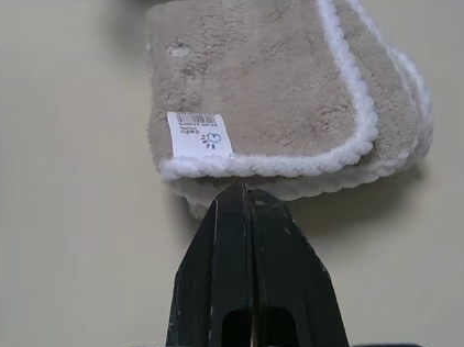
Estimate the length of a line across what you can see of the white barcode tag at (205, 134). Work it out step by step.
Actual span ≈ 2.3 cm
Opposite edges: (170, 134), (227, 134)
Span in the image = 227 − 170 = 57 px
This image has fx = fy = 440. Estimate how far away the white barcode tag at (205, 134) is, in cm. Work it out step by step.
Distance = focal length × actual span / span in the image = 440 × 2.3 / 57 = 17.8 cm
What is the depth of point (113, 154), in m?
0.233
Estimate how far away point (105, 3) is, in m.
0.338
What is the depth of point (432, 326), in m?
0.184
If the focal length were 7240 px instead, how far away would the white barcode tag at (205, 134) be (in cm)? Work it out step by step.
Distance = focal length × actual span / span in the image = 7240 × 2.3 / 57 = 292.1 cm
